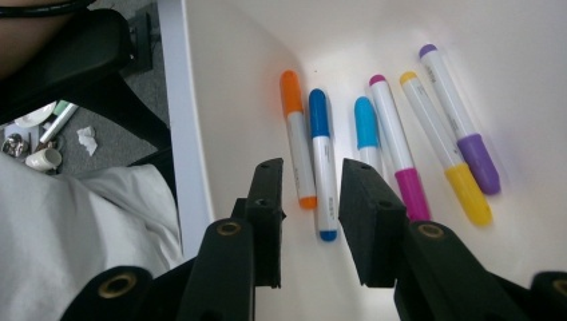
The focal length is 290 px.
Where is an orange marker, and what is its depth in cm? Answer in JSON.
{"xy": [297, 137], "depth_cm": 25.7}
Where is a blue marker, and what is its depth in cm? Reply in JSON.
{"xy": [322, 161], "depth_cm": 24.9}
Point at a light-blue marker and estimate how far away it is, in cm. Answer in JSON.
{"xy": [365, 131], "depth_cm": 24.5}
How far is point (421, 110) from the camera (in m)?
0.237
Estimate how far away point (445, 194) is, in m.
0.229
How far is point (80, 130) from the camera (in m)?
1.259
